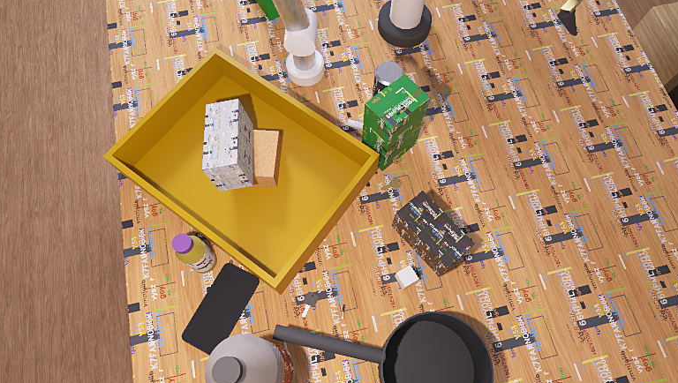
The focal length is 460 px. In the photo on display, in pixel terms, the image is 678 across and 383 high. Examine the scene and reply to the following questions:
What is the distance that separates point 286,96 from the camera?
2.923 ft

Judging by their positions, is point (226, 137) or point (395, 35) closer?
point (226, 137)

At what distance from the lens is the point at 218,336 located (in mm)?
796

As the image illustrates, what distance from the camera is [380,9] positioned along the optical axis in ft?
3.347

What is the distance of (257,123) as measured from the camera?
0.952m

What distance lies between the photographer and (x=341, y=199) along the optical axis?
814 millimetres

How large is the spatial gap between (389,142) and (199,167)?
0.381 metres

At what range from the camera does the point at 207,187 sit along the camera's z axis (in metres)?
0.902

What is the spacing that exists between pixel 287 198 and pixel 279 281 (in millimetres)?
187

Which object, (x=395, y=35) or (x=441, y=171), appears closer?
(x=441, y=171)

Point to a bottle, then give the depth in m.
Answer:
[248,371], 0.520 m

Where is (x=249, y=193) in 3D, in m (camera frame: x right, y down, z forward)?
(-0.172, 0.004, 0.897)

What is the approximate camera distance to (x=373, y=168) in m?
0.877

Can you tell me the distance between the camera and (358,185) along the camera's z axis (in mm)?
849

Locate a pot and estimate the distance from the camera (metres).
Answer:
(419, 361), 0.782 metres

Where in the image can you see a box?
(228, 146)

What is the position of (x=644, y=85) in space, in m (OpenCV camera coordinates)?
(0.656, -0.228, 0.983)

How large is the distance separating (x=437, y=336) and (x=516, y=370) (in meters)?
0.142

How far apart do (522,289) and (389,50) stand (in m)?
0.566

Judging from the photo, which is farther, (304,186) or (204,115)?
(204,115)
